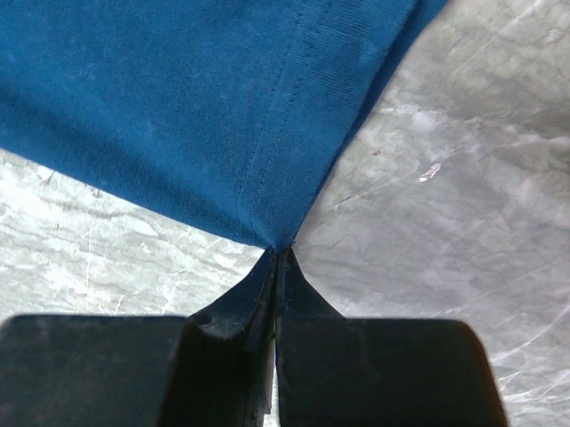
nearest to cam (the surface at (206, 172)|the surface at (512, 394)) ... The surface at (206, 172).
true distance the surface at (512, 394) to the surface at (387, 62) ... 201 millimeters.
estimated depth of the surface at (60, 111) ... 129 millimeters.
the surface at (68, 197) distance to camera ... 148 millimeters.
